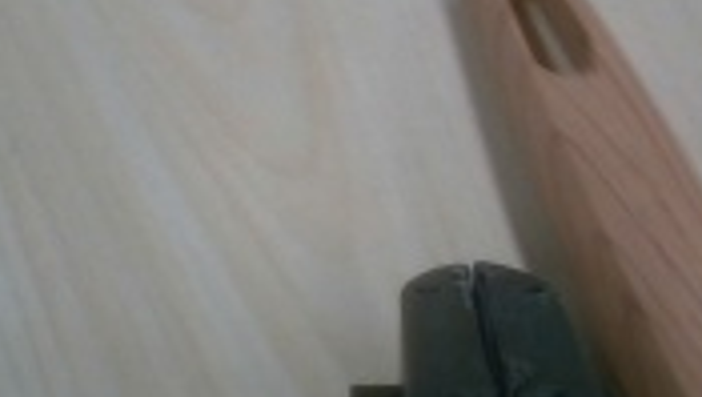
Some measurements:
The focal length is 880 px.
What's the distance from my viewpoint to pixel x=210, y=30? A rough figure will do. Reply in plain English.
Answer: It's about 153 mm away.
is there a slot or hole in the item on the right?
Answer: Yes, there's an elongated hole near its top end.
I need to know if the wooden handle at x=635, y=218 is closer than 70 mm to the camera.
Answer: No
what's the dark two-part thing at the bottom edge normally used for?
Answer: gripping and picking up objects
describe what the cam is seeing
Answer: A blurry close-up of a pale wood-grain surface with a reddish-brown wooden handle on the right and the dark gripper tips, nearly closed, at the bottom.
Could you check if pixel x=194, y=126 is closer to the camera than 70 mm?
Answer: No
